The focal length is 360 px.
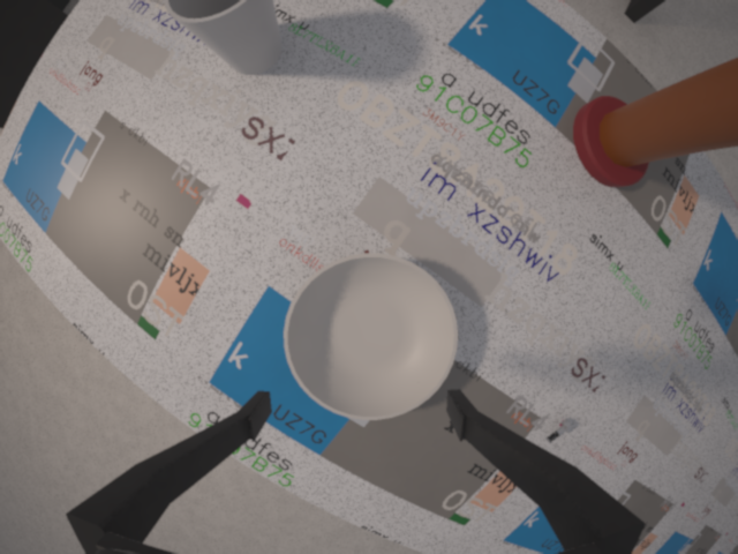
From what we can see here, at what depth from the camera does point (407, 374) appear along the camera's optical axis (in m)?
0.29

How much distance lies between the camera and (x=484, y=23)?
0.897ft

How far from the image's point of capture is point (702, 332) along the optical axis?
31.3cm

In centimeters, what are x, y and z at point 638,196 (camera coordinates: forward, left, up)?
(29.4, -27.5, 8.2)

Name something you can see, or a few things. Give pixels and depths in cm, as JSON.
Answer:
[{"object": "bowl", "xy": [370, 336], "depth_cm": 29.8}, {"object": "bolt", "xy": [560, 431], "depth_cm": 30.7}, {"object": "cup", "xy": [233, 30], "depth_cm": 19.0}]

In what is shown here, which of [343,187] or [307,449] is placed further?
[307,449]

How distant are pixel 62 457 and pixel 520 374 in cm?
192.0

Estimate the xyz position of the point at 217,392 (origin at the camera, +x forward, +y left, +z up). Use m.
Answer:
(0.305, 0.141, -0.108)

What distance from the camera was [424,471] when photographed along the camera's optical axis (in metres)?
0.32

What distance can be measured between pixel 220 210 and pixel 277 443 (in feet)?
0.72

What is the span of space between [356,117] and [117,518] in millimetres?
298

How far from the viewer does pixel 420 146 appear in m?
0.29

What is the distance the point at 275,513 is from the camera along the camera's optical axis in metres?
1.14

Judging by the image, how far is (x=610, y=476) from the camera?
1.079 feet

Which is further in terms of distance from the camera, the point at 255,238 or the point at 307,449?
the point at 307,449

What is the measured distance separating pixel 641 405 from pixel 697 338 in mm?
114

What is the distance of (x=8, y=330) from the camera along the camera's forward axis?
1.05 m
